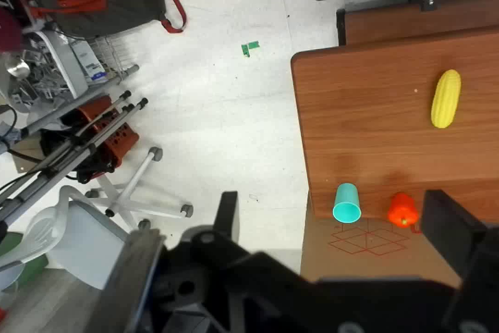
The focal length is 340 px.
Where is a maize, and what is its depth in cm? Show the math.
Pixel: (446, 98)
Endpoints: (439, 128), (453, 69)
Span in pixels = √((453 − 439)² + (128 − 69)²) = 61 px
Physical span ≈ 9.8 cm
Distance from the camera = focal length × physical span / span in pixels = 340 × 9.8 / 61 = 54.6 cm
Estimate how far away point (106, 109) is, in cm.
148.4
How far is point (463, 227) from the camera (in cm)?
12.8
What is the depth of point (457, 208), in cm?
13.6
